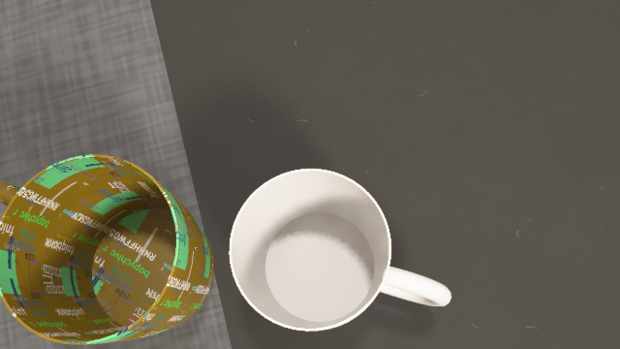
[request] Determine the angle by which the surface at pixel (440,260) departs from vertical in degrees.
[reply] 90°
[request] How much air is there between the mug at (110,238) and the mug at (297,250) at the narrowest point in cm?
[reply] 2 cm
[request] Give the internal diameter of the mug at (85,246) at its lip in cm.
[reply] 9 cm
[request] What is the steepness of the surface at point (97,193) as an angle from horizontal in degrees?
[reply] 87°
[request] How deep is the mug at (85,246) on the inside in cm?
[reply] 10 cm
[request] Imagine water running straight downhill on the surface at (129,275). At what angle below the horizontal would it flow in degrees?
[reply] 0°
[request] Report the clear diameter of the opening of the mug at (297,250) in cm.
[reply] 8 cm
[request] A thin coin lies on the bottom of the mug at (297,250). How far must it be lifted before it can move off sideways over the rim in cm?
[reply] 8 cm
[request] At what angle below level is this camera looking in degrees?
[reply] 75°
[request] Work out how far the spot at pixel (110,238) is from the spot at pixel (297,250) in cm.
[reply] 12 cm
